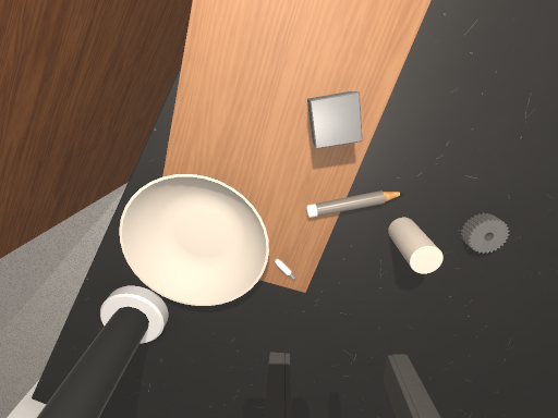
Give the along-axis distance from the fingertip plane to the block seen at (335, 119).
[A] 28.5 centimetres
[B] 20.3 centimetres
B
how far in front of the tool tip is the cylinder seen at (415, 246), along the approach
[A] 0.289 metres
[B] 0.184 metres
B
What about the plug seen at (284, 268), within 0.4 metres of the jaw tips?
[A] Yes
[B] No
A
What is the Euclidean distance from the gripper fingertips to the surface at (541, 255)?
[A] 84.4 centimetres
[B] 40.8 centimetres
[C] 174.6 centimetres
B
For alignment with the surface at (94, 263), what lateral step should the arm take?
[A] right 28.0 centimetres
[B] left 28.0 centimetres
B
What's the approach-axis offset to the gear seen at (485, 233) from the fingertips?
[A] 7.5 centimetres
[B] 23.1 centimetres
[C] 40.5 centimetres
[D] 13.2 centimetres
B
